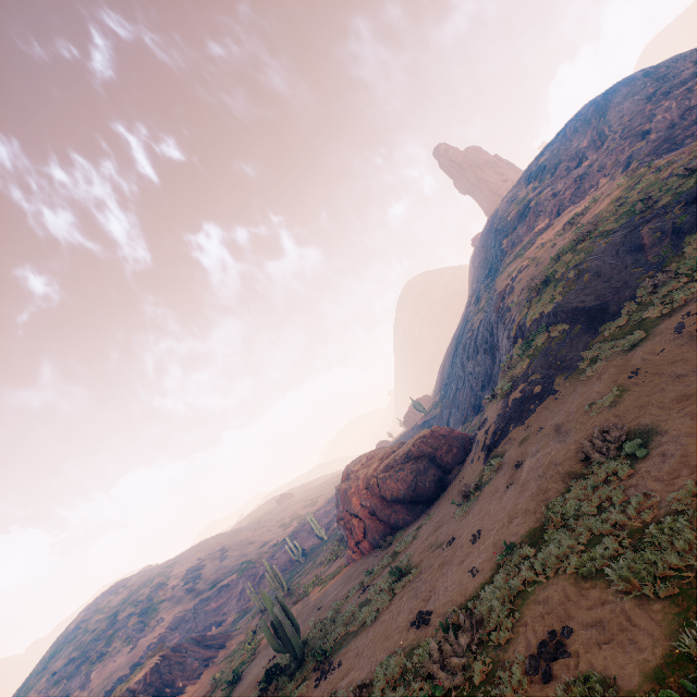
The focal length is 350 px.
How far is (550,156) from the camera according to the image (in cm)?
5344

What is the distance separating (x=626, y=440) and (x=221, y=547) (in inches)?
3097

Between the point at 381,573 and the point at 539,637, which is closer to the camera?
the point at 539,637

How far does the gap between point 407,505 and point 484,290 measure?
146 feet

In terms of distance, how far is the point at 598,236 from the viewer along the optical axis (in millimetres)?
21125

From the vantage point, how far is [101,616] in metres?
61.7

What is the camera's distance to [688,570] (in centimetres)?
486

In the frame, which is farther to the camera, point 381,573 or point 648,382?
point 381,573

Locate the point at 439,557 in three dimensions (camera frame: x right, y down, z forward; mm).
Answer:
(3141, 7205, 12039)

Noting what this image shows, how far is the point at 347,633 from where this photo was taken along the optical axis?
12273 mm

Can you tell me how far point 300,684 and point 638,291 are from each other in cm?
2016

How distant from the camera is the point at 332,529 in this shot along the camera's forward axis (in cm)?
5862

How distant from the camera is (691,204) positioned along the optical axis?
16844 millimetres

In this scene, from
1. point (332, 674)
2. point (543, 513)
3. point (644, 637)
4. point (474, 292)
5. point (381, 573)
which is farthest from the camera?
point (474, 292)

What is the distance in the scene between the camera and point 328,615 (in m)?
14.9

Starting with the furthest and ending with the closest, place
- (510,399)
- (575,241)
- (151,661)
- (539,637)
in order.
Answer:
(151,661), (575,241), (510,399), (539,637)

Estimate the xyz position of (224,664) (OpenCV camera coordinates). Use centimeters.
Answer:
(-882, 2257, 2486)

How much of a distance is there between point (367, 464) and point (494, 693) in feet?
60.2

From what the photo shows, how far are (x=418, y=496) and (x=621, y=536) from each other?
14.6 m

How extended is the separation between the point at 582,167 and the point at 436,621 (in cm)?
5171

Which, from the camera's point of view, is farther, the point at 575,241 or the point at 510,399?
the point at 575,241

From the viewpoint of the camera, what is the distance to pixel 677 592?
467 centimetres

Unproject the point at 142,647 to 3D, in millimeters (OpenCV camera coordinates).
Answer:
(-28388, 41121, 47938)
